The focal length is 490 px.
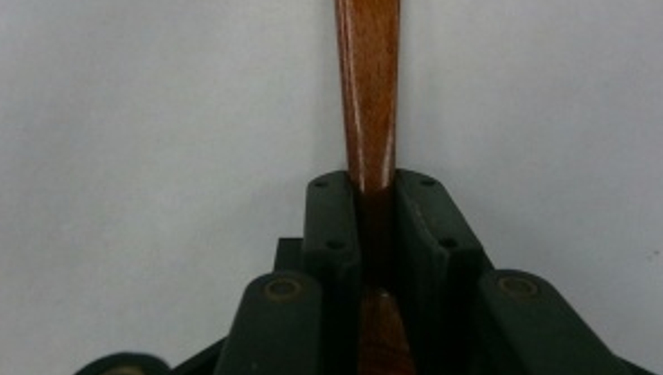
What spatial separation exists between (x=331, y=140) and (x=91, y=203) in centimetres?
5.7

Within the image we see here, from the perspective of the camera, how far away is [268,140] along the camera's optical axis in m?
0.109

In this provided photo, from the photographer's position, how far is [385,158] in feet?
0.298

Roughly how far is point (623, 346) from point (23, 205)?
0.144 m

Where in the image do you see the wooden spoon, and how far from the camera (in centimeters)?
(367,77), 8.9 centimeters

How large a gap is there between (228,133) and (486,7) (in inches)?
2.49

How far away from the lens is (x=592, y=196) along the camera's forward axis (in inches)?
4.36

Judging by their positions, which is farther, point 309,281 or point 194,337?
point 194,337

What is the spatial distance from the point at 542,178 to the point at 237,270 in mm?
73

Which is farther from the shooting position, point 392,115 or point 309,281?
point 392,115

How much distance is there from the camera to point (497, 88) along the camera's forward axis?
0.353 ft

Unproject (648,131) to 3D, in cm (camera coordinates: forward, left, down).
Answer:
(10.9, -7.1, -1.3)

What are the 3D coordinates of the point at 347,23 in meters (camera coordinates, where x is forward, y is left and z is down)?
(0.088, -0.003, -0.030)

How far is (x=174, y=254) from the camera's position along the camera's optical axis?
112mm

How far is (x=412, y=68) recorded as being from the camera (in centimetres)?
10.7

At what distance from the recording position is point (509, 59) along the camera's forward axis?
107 millimetres

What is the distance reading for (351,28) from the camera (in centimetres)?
8.8
